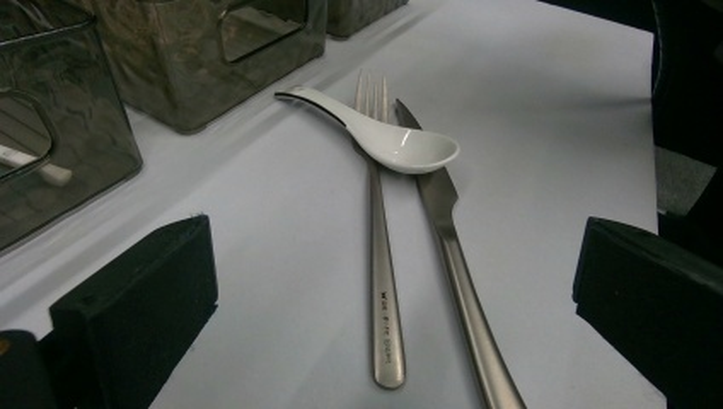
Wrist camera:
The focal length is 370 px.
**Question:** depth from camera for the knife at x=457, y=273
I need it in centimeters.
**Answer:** about 17.2 centimeters

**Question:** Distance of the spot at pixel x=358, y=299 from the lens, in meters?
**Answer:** about 0.163 meters

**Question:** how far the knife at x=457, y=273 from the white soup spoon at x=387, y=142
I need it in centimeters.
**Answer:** about 9.1 centimeters

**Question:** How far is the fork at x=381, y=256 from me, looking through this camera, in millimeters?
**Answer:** about 176 millimeters

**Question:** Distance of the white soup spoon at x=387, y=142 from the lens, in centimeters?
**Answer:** about 22.3 centimeters

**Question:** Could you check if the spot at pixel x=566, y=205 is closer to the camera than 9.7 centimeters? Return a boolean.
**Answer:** false

